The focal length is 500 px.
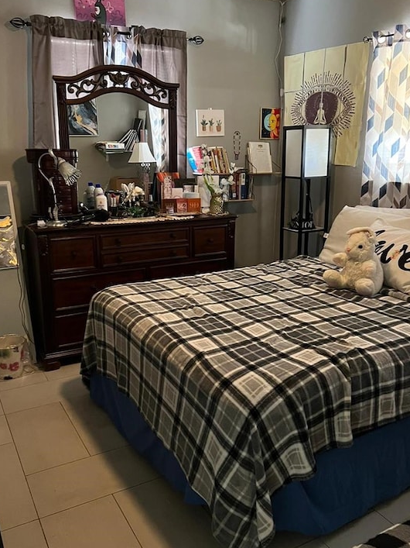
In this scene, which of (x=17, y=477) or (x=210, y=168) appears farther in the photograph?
(x=210, y=168)

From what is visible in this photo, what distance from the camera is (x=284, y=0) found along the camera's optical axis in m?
4.21

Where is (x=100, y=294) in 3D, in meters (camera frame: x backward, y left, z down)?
(-2.72, 0.57, 0.11)

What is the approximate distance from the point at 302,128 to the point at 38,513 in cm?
301

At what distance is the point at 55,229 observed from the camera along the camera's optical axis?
3171 millimetres

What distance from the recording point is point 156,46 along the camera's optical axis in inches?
146

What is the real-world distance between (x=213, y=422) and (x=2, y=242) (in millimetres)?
2208

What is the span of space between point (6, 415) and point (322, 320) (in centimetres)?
179

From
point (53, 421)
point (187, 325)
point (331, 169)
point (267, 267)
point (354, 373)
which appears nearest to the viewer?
point (354, 373)

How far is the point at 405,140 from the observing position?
11.1 ft

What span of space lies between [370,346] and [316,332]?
9.3 inches

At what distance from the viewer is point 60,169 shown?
10.5 feet

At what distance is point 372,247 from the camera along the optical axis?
2.63m

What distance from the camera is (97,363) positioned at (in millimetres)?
2733

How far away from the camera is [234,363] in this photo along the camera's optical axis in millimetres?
1894

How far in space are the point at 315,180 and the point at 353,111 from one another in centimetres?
67

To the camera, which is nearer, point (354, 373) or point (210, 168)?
point (354, 373)

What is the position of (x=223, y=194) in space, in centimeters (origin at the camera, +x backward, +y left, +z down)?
(-397, -14, -62)

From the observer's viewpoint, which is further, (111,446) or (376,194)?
(376,194)

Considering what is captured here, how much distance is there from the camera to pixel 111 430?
2617mm

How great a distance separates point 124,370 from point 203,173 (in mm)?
2072

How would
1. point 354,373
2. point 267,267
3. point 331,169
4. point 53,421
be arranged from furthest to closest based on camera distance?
point 331,169 > point 267,267 > point 53,421 > point 354,373

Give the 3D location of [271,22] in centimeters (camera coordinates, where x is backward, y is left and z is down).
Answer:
(-422, -55, -211)
